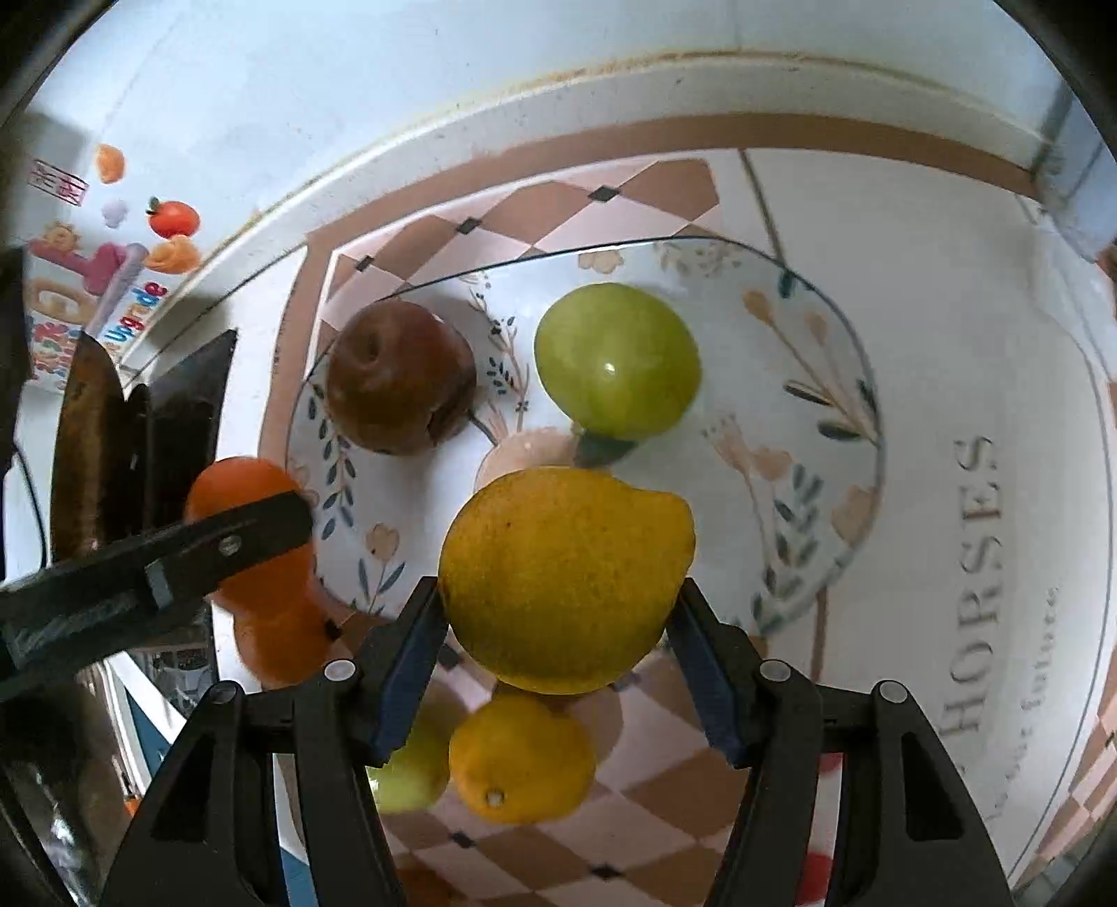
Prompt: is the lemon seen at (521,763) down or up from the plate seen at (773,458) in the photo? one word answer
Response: Down

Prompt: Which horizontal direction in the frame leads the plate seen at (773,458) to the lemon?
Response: Left

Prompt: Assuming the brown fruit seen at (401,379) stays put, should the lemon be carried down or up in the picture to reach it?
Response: Up

